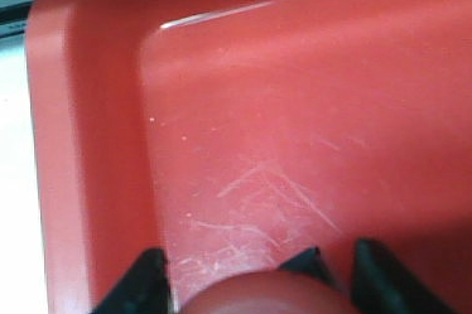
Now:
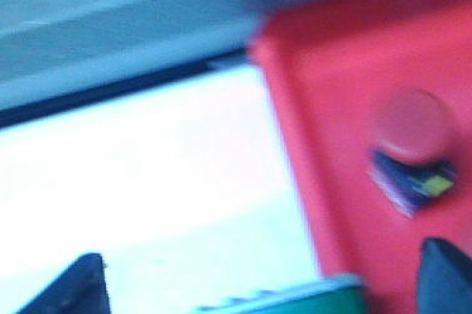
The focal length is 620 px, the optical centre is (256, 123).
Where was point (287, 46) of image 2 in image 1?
[104, 16]
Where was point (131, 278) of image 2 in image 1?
out of view
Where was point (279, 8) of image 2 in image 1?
out of view
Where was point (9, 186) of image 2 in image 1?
out of view
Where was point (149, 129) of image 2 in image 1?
out of view
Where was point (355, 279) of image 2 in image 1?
out of view
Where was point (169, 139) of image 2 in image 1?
out of view
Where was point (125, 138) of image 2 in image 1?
out of view
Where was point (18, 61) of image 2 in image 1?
out of view
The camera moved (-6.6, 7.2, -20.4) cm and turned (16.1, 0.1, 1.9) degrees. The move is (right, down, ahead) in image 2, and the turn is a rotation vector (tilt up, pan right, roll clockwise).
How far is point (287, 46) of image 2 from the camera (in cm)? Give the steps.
Match in image 1: (104, 16)
Lens distortion: small
Corrected for the turn = (104, 16) rotated by (-16.1, -0.1, -1.9) degrees = (103, 197)
Shift in x = 103 - 287 = -184 px
Pixels from centre = 103 - 256 = -153 px
Depth = (focal length × move right - pixels from centre × move ahead) / shift = (620 × (-6.6) - (-153) × (-20.4)) / (-184) = (-4092 - 3121.2) / (-184) = -7213.2 / (-184) = 39.2 cm
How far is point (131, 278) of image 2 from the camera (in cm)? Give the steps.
Match in image 1: out of view, so can't triangulate
Depth ≈ 36.1 cm
